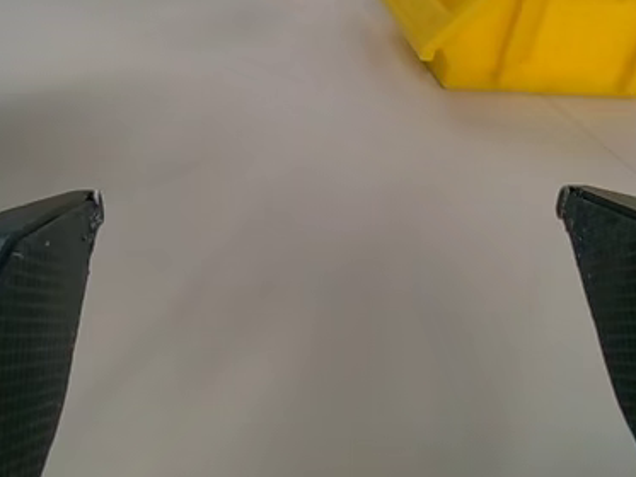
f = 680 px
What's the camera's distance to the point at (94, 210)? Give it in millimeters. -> 102 millimeters
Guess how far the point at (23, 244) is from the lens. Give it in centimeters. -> 7.4 centimeters
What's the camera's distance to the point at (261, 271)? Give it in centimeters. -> 25.5 centimeters
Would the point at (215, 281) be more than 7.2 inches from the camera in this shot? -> yes
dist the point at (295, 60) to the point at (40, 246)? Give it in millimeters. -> 345 millimeters
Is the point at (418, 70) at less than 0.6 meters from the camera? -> yes
